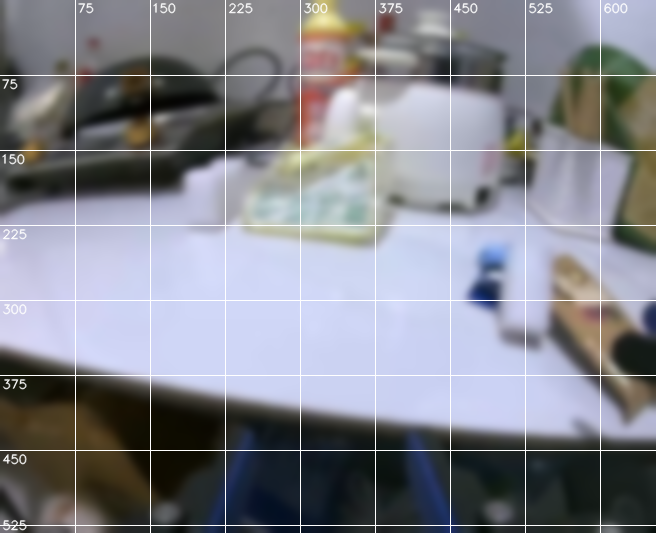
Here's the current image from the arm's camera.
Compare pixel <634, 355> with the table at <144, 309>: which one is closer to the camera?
pixel <634, 355>
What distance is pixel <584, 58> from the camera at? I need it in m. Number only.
0.402
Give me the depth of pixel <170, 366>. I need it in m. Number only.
0.194
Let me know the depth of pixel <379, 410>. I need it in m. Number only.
0.173
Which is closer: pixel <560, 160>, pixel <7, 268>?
pixel <7, 268>
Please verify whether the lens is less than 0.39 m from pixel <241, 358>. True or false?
True.
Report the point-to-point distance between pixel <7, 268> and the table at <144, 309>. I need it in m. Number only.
0.215
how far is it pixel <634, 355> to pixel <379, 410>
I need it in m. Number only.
0.118
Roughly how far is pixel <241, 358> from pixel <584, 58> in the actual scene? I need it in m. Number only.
0.566
